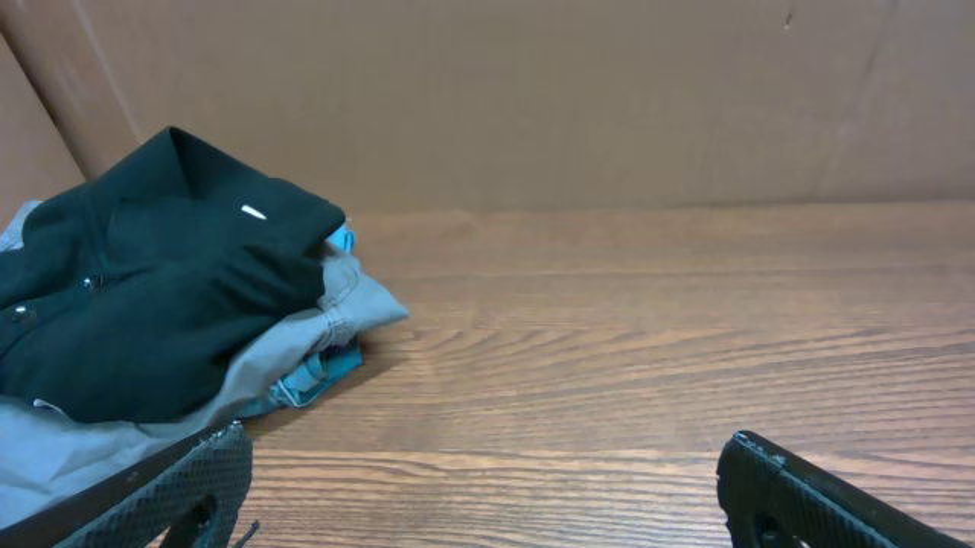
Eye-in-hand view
Q1. In the end effector's frame, what's the up/down move from the current aim to the grey garment at pixel (x=63, y=454) (centimeters)? Use signs: + is down.
A1. +12.3

Q2. Is the grey garment at pixel (x=63, y=454) leftward or rightward of the gripper?
A2. left

Q3. State whether the black cloth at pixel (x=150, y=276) appears left or right of the gripper.
A3. left

Q4. What depth does the camera see the black cloth at (centimeters)?
A4. 28.8

